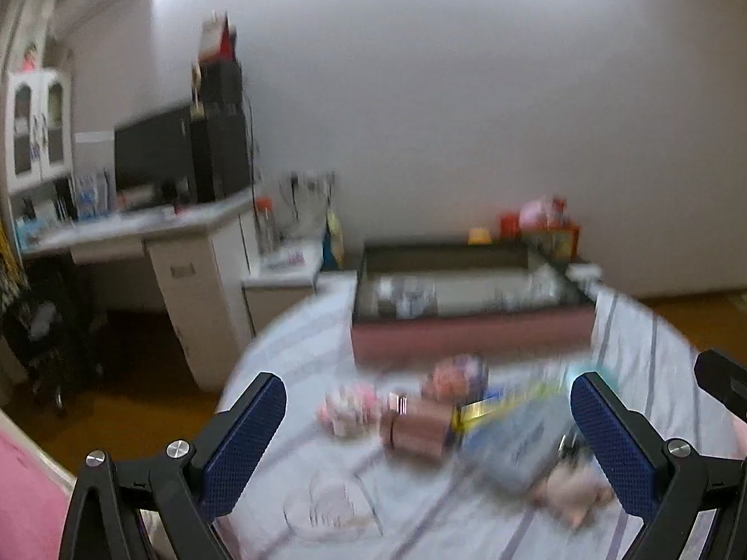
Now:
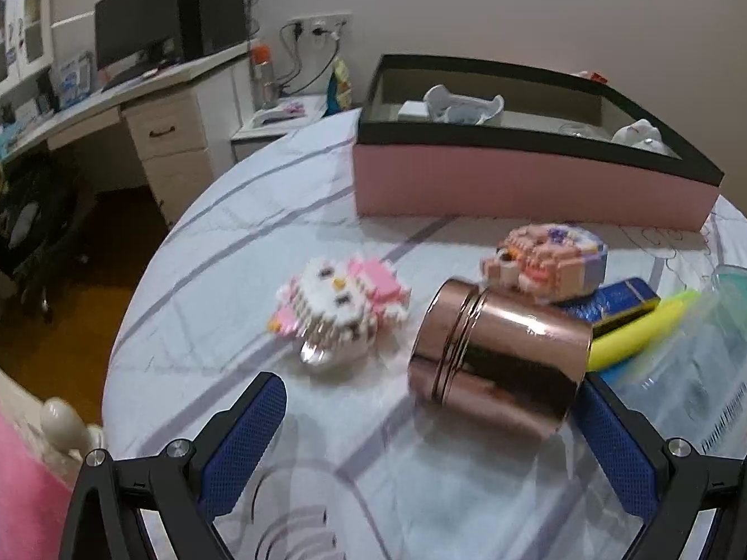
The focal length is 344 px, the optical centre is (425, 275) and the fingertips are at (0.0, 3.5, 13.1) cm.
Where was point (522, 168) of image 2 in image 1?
[444, 329]
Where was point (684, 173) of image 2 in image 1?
[560, 310]
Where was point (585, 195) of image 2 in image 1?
[488, 337]
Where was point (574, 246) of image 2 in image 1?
[463, 376]
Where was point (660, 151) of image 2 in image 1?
[549, 299]
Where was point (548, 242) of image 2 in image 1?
[450, 373]
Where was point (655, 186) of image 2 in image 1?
[538, 323]
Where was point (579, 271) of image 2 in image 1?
[466, 387]
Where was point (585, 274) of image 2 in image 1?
[469, 388]
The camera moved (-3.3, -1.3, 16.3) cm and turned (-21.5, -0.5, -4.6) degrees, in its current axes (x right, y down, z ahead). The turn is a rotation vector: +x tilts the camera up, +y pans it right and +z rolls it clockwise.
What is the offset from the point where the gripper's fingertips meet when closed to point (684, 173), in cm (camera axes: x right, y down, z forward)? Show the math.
Same point in image 1: (560, 310)
Lens distortion: too large to triangulate
Depth by eye: about 18.7 cm
Right of the camera: about 18.5 cm
Down from the camera: about -7.3 cm
From the fingertips = (right, down, depth) - fingertips = (18.5, -7.3, 18.7) - (0.0, 3.5, 13.1) = (18.5, -10.8, 5.6) cm
Between the fingers? no
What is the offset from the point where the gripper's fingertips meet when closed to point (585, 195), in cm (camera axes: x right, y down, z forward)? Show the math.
Same point in image 1: (488, 337)
Lens distortion: too large to triangulate
Depth by eye: about 19.9 cm
Right of the camera: about 10.2 cm
Down from the camera: about -5.1 cm
From the fingertips = (right, down, depth) - fingertips = (10.2, -5.1, 19.9) - (0.0, 3.5, 13.1) = (10.2, -8.6, 6.8) cm
Between the fingers? no
